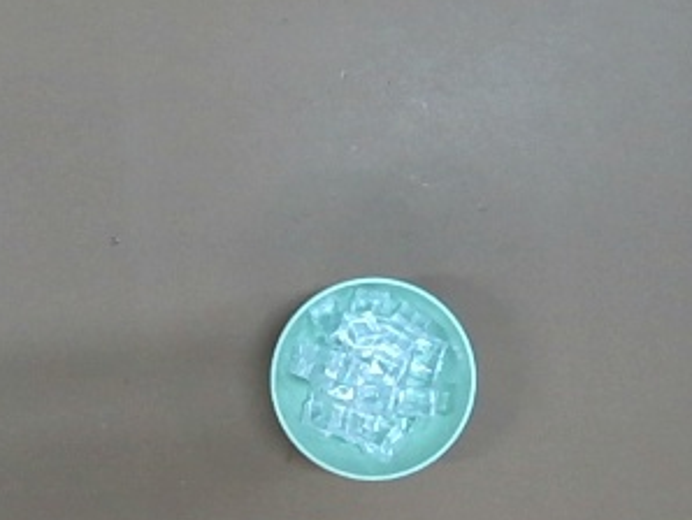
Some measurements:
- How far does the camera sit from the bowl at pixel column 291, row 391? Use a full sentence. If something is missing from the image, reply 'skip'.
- Along the camera's viewing axis, the bowl at pixel column 291, row 391 is 59.4 centimeters out.
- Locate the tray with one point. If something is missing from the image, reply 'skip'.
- skip
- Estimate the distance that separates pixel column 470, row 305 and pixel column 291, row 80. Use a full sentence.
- The actual distance between pixel column 470, row 305 and pixel column 291, row 80 is close to 20.2 centimeters.
